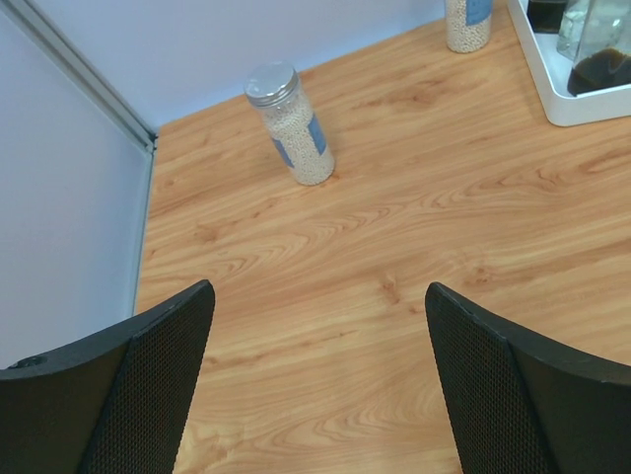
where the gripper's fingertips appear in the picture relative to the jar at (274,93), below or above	below
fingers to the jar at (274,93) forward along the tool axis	0.282 m
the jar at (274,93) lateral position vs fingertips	0.048 m to the left
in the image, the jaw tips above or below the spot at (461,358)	above
